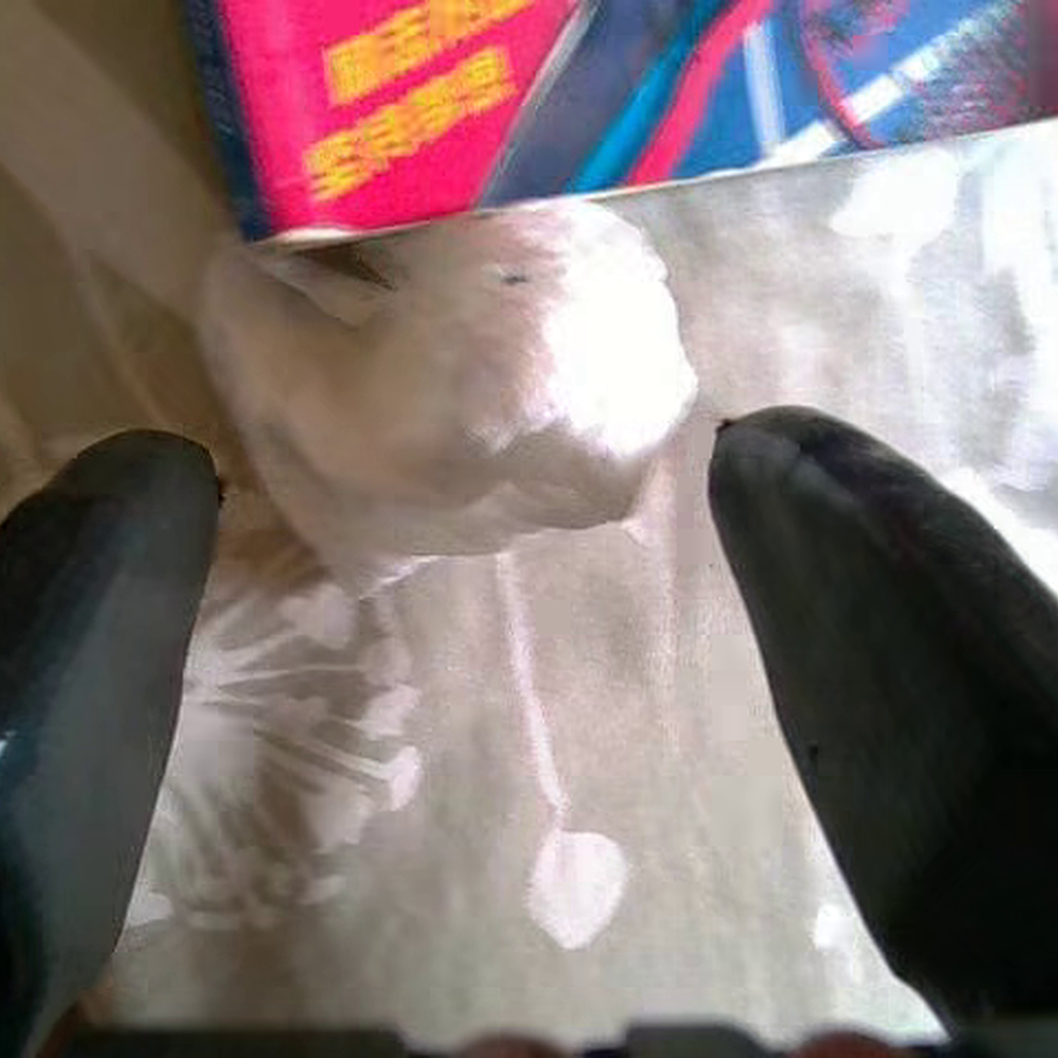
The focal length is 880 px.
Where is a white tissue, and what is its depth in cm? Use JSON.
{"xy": [470, 402], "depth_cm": 9.0}
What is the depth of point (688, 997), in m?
0.152
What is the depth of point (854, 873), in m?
0.074
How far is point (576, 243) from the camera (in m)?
0.097
